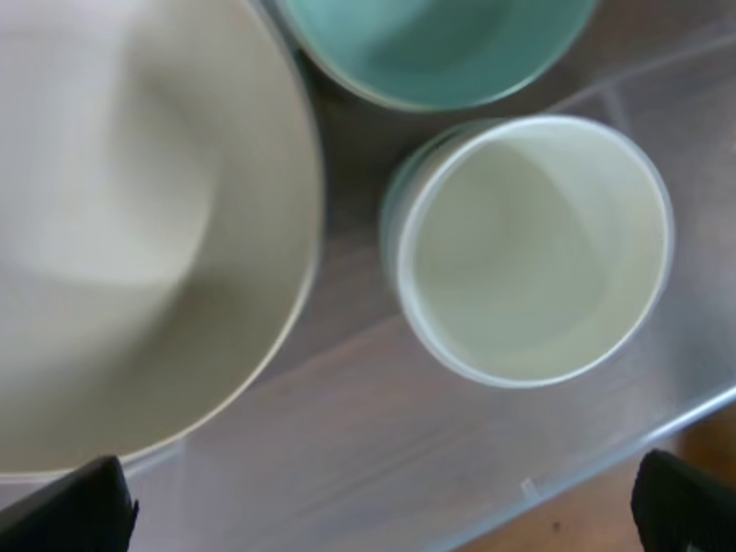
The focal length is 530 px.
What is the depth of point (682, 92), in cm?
27.2
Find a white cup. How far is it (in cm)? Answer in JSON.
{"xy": [526, 222], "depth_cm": 21.5}
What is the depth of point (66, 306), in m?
0.225
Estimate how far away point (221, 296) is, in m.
0.231
